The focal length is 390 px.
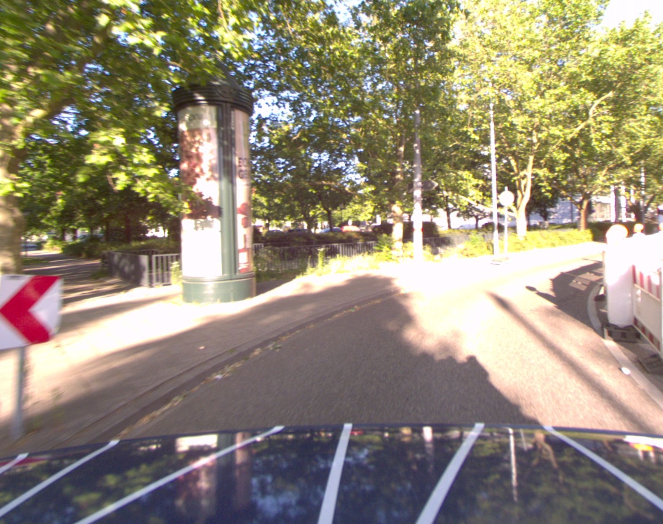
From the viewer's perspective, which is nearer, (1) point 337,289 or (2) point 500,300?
(2) point 500,300

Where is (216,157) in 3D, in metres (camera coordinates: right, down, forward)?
(-2.28, -2.08, 7.67)

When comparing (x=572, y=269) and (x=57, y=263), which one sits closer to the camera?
(x=572, y=269)

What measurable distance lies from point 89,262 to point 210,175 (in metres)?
20.9

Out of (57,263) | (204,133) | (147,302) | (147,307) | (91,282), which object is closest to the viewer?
(204,133)

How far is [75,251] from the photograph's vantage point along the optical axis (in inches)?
1269

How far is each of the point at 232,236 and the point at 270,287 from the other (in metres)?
3.15

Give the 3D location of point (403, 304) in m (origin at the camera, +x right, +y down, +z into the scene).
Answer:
(1.60, 0.92, 8.63)

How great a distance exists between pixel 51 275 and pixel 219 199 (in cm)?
1345

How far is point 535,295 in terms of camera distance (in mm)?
9231

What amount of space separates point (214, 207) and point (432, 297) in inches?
213

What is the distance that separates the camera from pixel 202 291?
7827mm

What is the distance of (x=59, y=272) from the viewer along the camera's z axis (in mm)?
17939

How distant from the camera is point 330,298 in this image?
29.4 ft

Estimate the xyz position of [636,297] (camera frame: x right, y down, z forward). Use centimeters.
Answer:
(410, 47, 511)

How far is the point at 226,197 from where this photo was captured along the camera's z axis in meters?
7.79

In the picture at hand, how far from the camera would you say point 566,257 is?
733 inches

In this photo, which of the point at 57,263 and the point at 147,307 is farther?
the point at 57,263

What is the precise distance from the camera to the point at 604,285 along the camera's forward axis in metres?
5.22

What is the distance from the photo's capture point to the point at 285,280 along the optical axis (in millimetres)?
11881

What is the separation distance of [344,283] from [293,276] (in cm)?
244

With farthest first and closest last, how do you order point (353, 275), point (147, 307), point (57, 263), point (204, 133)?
1. point (57, 263)
2. point (353, 275)
3. point (147, 307)
4. point (204, 133)

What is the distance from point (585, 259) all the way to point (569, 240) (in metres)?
8.70
